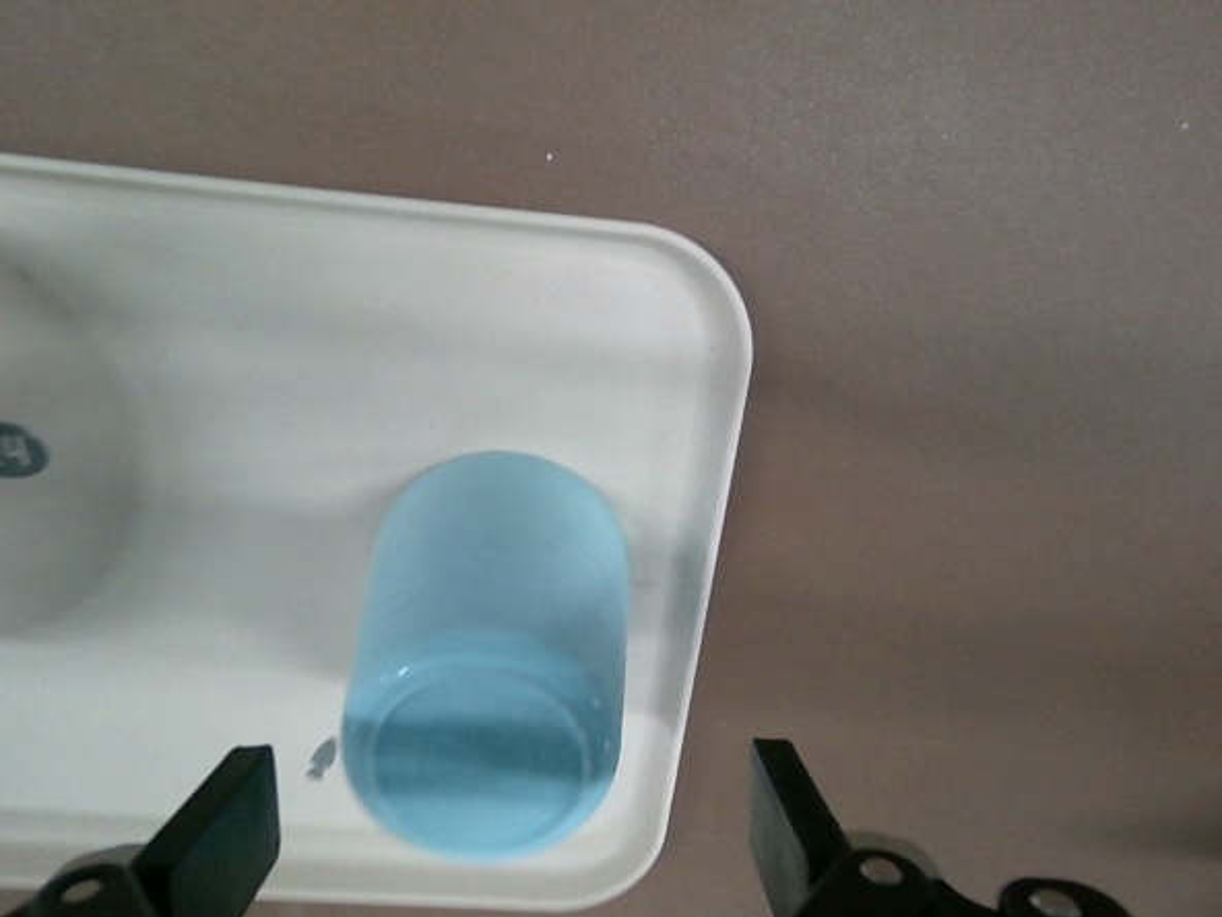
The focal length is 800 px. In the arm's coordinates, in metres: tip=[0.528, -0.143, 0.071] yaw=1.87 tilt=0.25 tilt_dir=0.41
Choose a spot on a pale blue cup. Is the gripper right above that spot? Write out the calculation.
Pale blue cup: at (481, 725)
Spot straight below the gripper: (517, 757)
Gap right in the picture ≈ -0.005 m
Gap up in the picture ≈ 0.018 m
Picture right, in the arm's axes = (cos(yaw), sin(yaw)) = (cos(1.87), sin(1.87)) = (-0.295, 0.956)
Picture up, in the arm's axes = (-sin(yaw), cos(yaw)) = (-0.956, -0.295)
Move = gap right × picture right + gap up × picture up = -0.005 × (-0.295, 0.956) + 0.018 × (-0.956, -0.295) = (-0.016, -0.010) m
New position = tip + move = (0.528, -0.143) + (-0.016, -0.010) = (0.512, -0.153) m
Length of the move = √((-0.016)² + (-0.010)²) = 0.019 m
Lined up (within 0.02 m)? 0.019 < 0.02, so yes
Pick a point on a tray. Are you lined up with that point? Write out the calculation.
Tray: at (234, 362)
Spot straight below the gripper: (517, 757)
Gap right in the picture ≈ -0.074 m
Gap up in the picture ≈ 0.068 m
Picture right, in the arm's axes = (cos(yaw), sin(yaw)) = (cos(1.87), sin(1.87)) = (-0.295, 0.956)
Picture up, in the arm's axes = (-sin(yaw), cos(yaw)) = (-0.956, -0.295)
Move = gap right × picture right + gap up × picture up = -0.074 × (-0.295, 0.956) + 0.068 × (-0.956, -0.295) = (-0.043, -0.091) m
New position = tip + move = (0.528, -0.143) + (-0.043, -0.091) = (0.485, -0.234) m
Length of the move = √((-0.043)² + (-0.091)²) = 0.101 m
Lined up (within 0.02 m)? 0.101 ≥ 0.02, so no
